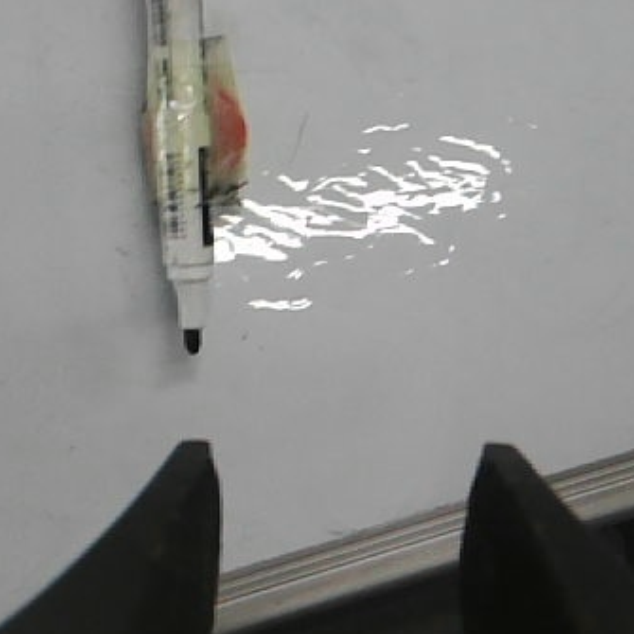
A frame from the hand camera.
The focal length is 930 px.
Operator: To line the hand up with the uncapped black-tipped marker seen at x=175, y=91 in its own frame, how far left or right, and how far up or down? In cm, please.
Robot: Left: 4.2 centimeters and up: 2.3 centimeters.
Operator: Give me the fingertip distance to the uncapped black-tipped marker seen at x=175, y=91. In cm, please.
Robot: About 15.7 centimeters.
